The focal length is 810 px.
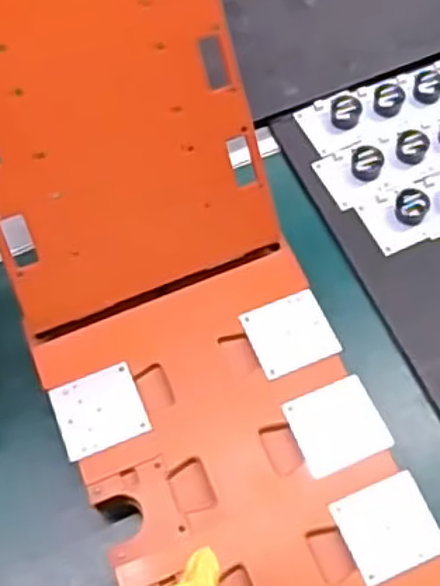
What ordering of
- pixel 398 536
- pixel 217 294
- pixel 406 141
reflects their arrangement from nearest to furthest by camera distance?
pixel 398 536 < pixel 217 294 < pixel 406 141

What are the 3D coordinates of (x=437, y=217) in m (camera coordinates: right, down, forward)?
(0.148, -0.052, 0.549)

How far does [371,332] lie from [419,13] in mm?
270

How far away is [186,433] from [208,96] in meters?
0.19

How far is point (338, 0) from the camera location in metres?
0.62

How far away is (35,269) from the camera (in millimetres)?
459

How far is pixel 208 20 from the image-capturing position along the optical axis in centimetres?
43.8

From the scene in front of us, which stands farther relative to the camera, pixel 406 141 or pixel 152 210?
pixel 406 141

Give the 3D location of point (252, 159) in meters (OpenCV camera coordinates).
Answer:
(0.019, -0.080, 0.479)

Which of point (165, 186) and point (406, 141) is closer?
point (165, 186)

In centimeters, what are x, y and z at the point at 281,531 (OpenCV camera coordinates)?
(3.2, 12.4, 43.6)

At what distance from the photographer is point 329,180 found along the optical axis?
1.863ft

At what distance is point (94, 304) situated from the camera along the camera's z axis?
47.8cm

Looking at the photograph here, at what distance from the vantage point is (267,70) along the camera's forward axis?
59.0 cm

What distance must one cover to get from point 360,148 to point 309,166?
3.8cm

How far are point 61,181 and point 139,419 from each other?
5.51 inches

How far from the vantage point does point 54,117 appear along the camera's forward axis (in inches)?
17.08

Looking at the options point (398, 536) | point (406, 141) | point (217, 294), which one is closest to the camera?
point (398, 536)

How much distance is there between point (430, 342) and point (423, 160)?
13.7 centimetres

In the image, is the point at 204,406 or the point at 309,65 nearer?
the point at 204,406

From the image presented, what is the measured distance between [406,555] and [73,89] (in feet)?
0.99

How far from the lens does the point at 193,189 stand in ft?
1.55

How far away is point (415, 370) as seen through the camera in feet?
1.65
